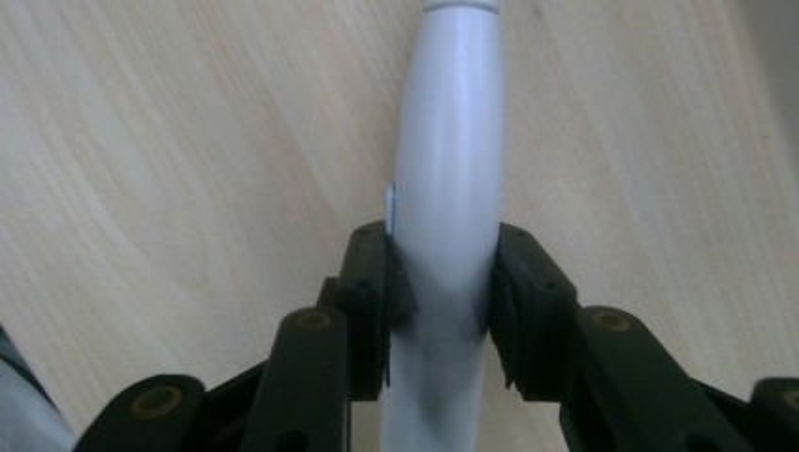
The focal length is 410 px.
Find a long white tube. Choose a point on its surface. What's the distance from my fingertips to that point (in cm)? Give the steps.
Where the fingertips would meet: pixel (431, 249), depth ≈ 11.2 cm
Long white tube: pixel (449, 189), depth ≈ 8.6 cm
Ahead = object depth - fingertip depth = 8.6 - 11.2 = -2.6 cm
Right of the fingertips ≈ 0.2 cm
Down from the fingertips ≈ -1.4 cm
Total distance = √(ahead² + right² + down²) = √((-2.6)² + 0.2² + (-1.4)²) = 3.0 cm
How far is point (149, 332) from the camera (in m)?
0.133
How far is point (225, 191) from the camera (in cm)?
12.6
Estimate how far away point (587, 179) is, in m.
0.127
